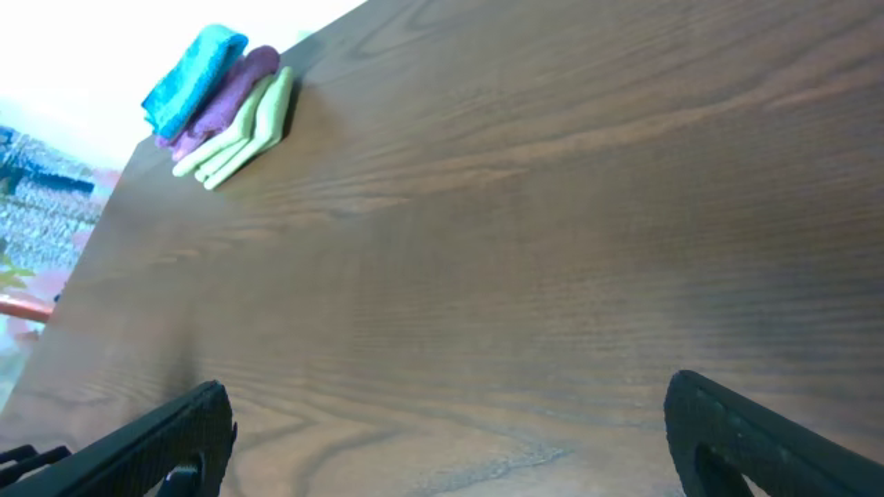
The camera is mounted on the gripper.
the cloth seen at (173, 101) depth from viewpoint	54 centimetres
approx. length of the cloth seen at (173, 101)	15 centimetres
